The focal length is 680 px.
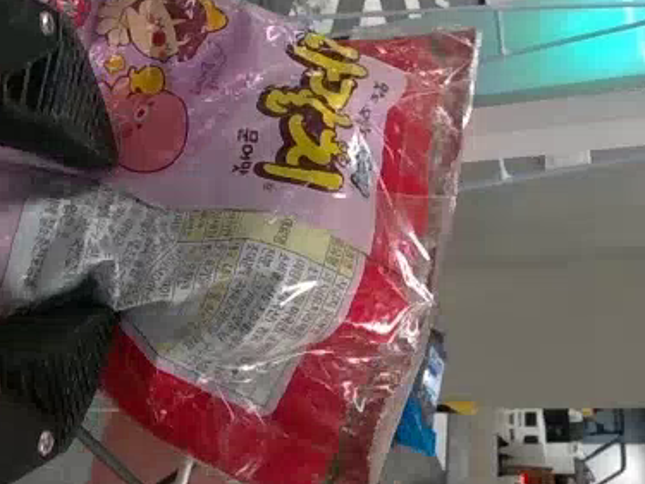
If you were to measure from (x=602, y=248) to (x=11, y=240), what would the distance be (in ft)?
5.262

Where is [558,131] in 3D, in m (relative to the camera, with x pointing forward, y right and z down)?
(0.238, 0.084, -0.039)

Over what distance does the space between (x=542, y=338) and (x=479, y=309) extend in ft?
0.685

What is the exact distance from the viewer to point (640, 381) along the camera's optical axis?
192.4cm

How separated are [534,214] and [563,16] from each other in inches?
29.11

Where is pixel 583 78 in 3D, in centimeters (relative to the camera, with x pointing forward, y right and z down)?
(190.6, 75.1, -47.1)

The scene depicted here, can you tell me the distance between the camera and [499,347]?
6.322 feet

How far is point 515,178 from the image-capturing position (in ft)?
5.470

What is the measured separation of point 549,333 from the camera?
1.838m

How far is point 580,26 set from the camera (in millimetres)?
1999

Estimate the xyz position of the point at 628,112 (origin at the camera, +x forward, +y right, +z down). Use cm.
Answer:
(23.0, 10.6, -4.5)

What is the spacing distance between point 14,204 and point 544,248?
1.619 meters

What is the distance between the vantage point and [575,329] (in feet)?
5.921

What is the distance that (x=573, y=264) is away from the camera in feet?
5.335

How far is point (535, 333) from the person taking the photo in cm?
184.8

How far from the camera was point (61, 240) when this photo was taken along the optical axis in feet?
0.528
